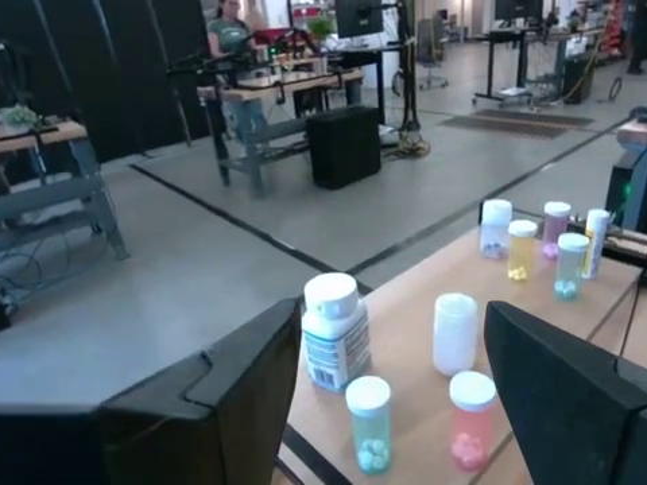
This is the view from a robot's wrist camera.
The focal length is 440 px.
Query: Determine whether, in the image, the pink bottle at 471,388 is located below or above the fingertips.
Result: Below
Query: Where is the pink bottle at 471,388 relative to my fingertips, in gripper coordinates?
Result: 2.1 inches to the right, then 4.3 inches down, then 4.5 inches forward
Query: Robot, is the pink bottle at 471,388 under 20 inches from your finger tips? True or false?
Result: True
